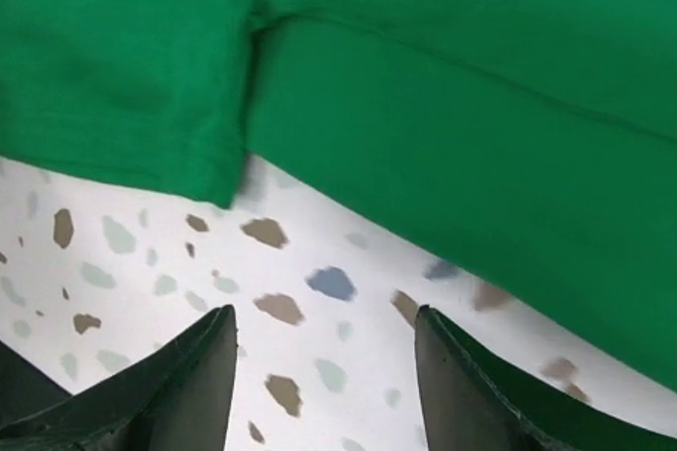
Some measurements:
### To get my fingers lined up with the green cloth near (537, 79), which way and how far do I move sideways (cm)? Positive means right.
+5.8

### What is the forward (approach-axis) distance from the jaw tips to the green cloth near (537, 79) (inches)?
2.2

